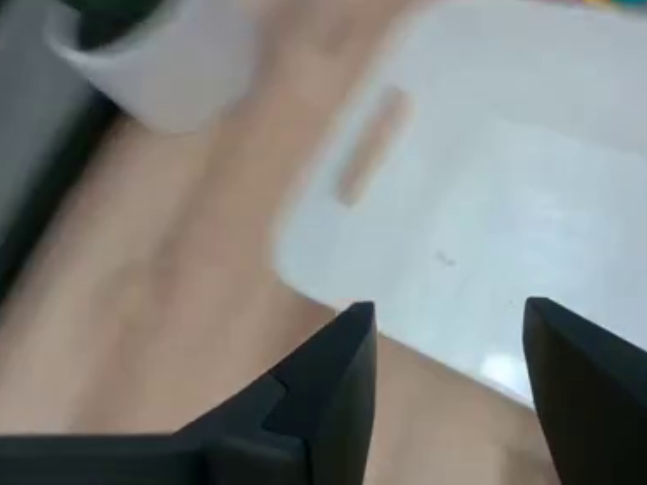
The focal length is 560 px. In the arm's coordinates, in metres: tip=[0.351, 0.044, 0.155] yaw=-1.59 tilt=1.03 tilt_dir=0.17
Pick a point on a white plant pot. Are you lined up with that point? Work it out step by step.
White plant pot: pixel (174, 69)
Spot straight below the gripper: (527, 483)
Offset right in the image ≈ -0.164 m
Offset up in the image ≈ 0.219 m
Image right, in the arm's axes = (cos(yaw), sin(yaw)) = (cos(-1.59), sin(-1.59)) = (-0.019, -1.000)
Image up, in the arm's axes = (-sin(yaw), cos(yaw)) = (1.000, -0.019)
Move = offset right · image right + offset up · image up = -0.164 · (-0.019, -1.000) + 0.219 · (1.000, -0.019) = (0.222, 0.160) m
Goal = tip + move = (0.351, 0.044) + (0.222, 0.160) = (0.573, 0.204) m
Length of the move = √(0.222² + 0.160²) = 0.274 m
Lined up (within 0.02 m)? 0.274 ≥ 0.02, so no
